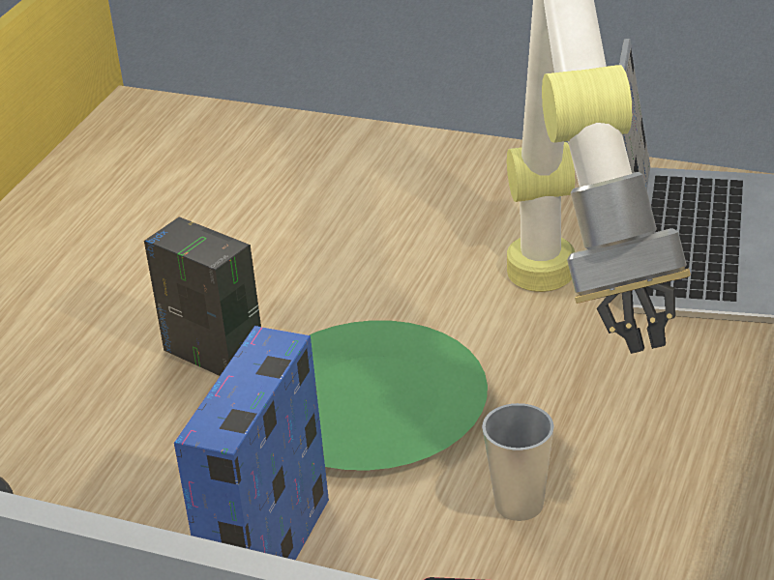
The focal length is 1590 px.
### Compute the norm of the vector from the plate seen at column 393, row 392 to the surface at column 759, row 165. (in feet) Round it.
7

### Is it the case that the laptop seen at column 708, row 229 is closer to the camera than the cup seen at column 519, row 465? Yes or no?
no

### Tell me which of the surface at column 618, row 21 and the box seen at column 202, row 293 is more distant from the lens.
surface at column 618, row 21

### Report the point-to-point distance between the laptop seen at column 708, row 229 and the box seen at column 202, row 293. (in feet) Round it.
2

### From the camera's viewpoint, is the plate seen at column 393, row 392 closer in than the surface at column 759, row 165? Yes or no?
yes

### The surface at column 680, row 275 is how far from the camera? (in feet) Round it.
5

